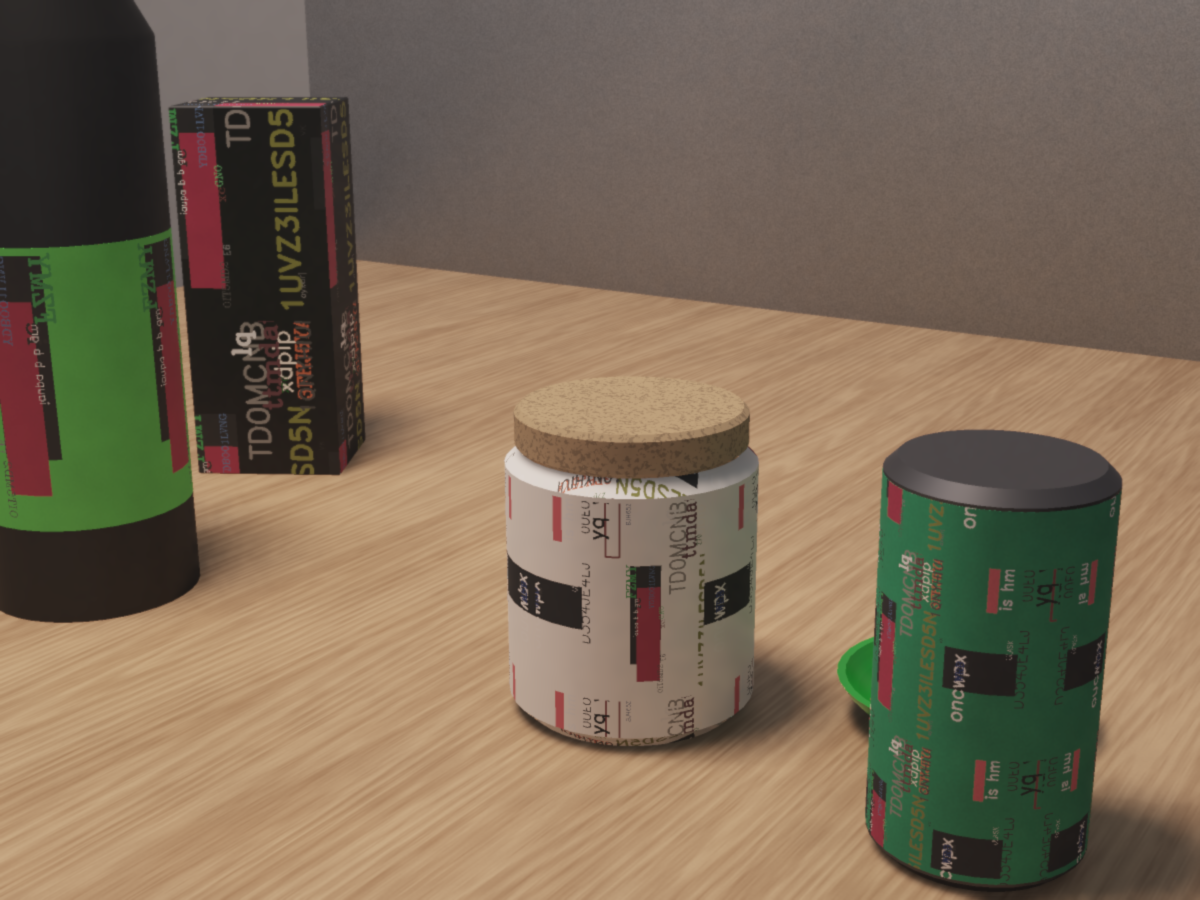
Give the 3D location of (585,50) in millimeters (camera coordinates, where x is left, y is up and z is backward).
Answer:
(12, 330, -1279)

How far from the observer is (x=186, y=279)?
2.628 feet

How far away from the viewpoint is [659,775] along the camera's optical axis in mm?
513

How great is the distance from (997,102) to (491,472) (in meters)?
0.505

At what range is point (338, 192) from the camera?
814 millimetres

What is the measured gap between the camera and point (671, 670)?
0.520 m

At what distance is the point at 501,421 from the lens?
3.047 feet

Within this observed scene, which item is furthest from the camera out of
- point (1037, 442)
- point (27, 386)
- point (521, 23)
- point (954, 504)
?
point (521, 23)

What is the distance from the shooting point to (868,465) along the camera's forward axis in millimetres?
841

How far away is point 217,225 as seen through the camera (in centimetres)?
79.2

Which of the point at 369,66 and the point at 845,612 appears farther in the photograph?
the point at 369,66

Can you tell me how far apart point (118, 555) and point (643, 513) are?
0.252 metres

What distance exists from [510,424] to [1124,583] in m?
0.382

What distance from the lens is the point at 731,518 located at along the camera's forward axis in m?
0.518

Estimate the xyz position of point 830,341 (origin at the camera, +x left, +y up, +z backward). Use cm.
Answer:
(-16.8, 7.9, -113.2)

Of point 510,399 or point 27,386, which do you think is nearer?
point 27,386

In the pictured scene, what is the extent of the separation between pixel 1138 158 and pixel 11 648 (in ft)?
2.611
